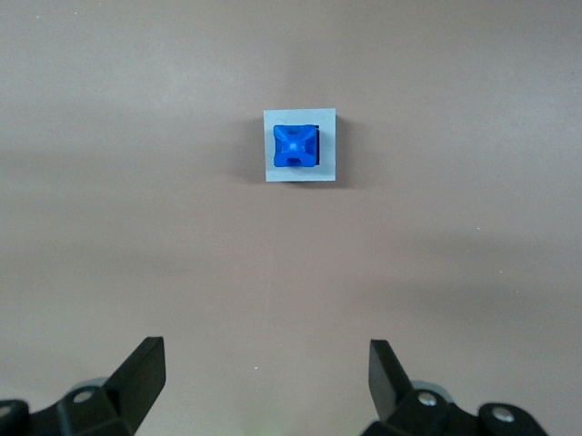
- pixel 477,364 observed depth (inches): 22.2
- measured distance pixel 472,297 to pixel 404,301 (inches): 4.1
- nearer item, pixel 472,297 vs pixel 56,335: pixel 472,297
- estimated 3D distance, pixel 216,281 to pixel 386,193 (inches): 12.0
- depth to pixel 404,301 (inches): 21.8
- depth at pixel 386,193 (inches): 20.7
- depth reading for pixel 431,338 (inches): 22.1
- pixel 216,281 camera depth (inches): 22.7
